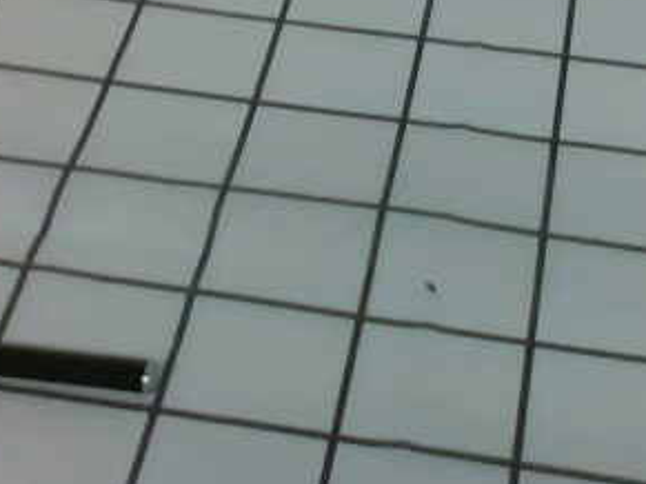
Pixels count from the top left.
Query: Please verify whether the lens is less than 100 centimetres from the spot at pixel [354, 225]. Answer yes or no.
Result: Yes.
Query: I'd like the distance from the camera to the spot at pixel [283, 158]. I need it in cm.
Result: 47.8
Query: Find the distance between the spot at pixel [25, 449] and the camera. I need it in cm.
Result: 39.1
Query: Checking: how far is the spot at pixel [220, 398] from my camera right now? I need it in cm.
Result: 41.4
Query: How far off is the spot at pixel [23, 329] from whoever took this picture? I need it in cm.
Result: 41.8
